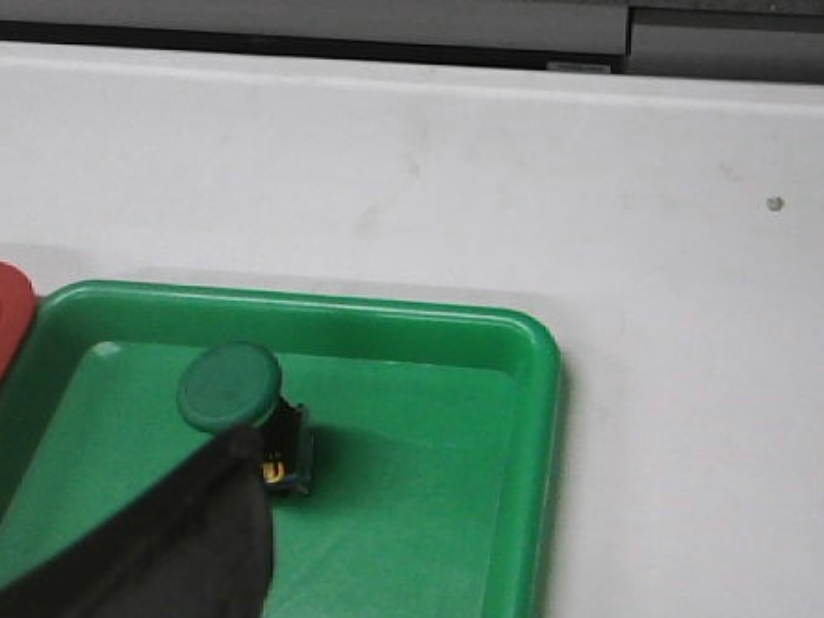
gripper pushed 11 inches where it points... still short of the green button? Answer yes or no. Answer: No.
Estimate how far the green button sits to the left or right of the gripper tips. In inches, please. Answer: That's 4.7 inches to the left.
